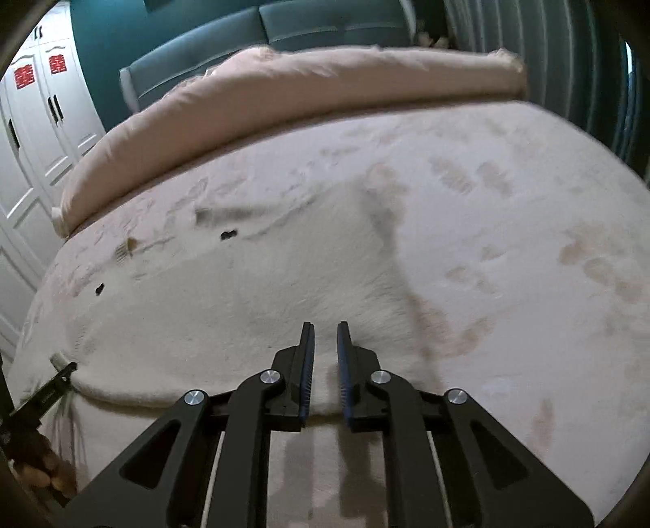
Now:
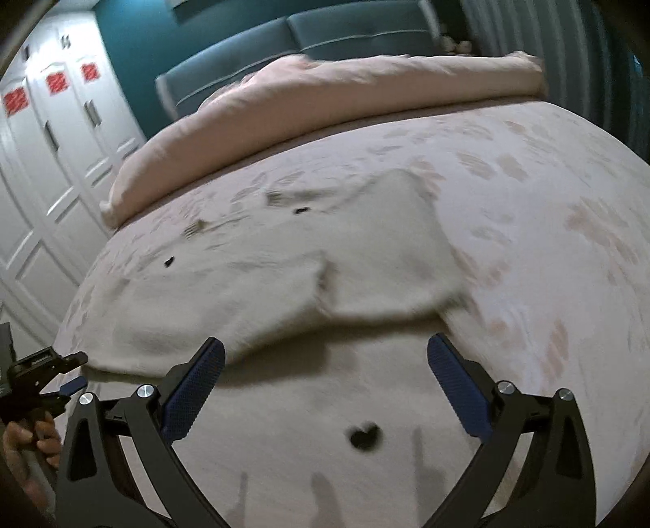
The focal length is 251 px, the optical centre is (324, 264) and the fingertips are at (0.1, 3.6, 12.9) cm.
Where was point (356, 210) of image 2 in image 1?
[287, 238]
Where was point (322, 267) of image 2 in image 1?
[236, 323]
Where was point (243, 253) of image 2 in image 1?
[159, 290]
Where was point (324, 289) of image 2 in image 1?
[236, 353]
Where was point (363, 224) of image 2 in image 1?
[292, 260]
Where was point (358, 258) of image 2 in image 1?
[280, 310]
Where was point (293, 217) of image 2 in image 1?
[217, 244]
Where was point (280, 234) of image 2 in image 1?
[200, 268]
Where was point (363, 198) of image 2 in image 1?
[298, 222]
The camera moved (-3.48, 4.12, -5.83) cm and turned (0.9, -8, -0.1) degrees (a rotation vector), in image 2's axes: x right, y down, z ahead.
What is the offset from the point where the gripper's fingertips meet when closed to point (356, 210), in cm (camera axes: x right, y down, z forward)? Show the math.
In image 1: (287, 238)
Lens distortion: small
Without the rotation = (287, 238) rotated by (-0.9, 8, 0.1) degrees = (322, 242)
Shift in x = 322 - 356 = -34 px
Pixels from centre = 322 - 324 = -2 px
Depth = (focal length * move right - pixels from centre * move ahead) / shift = (251 * (-3.48) - (-2) * (-5.83)) / (-34) = (-873.48 - 11.66) / (-34) = -885.14 / (-34) = 26.0 cm
Right of the camera: about 3.4 cm
Down from the camera: about -5.8 cm
Offset = (right, down, depth) - fingertips = (3.4, -5.8, 26.0) - (0.1, 3.6, 12.9) = (3.3, -9.4, 13.1) cm
Is that point where the fingertips would close? no
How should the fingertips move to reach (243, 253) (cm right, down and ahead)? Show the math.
In image 1: (159, 290)
Lens distortion: too large to triangulate
Estimated depth: about 28.2 cm
Right of the camera: about -9.5 cm
Down from the camera: about -1.3 cm
Offset = (right, down, depth) - fingertips = (-9.5, -1.3, 28.2) - (0.1, 3.6, 12.9) = (-9.6, -4.9, 15.3) cm
Is that point where the fingertips would close? no
